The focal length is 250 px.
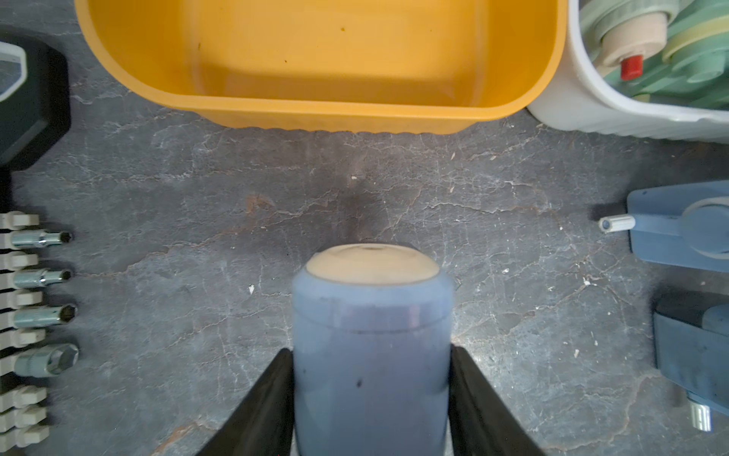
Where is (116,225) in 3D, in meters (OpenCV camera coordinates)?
(-0.176, 0.003, 0.178)

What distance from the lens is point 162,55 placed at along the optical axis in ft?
0.508

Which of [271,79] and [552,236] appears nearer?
[271,79]

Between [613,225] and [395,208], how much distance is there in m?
0.165

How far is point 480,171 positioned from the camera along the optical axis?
20.2 centimetres

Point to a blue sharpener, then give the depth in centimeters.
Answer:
[370,315], 6.9 centimeters

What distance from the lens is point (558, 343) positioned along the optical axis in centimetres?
20.7

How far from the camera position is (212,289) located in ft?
0.603

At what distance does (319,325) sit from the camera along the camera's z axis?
73 millimetres

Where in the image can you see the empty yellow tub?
(315, 114)

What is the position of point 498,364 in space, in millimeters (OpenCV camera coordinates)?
(104, 107, 202)

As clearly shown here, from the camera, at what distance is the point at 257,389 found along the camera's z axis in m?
0.076

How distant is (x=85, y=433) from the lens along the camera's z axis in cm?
17.6

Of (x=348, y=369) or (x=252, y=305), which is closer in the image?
(x=348, y=369)

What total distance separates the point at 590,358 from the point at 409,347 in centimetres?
23.3

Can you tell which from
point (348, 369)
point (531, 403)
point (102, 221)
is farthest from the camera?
point (531, 403)

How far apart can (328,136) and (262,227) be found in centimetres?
8.0

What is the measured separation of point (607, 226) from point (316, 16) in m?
0.268

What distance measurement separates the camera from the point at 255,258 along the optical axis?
186 millimetres
